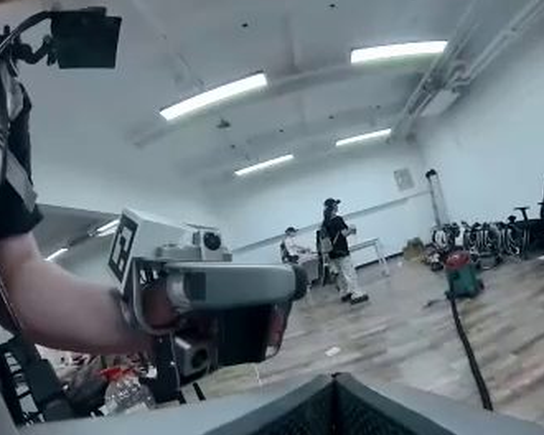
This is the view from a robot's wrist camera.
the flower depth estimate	no flower in this image
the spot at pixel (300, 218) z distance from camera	6.21 metres
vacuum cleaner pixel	(462, 275)
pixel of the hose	(467, 345)
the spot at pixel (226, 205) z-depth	6.51 metres
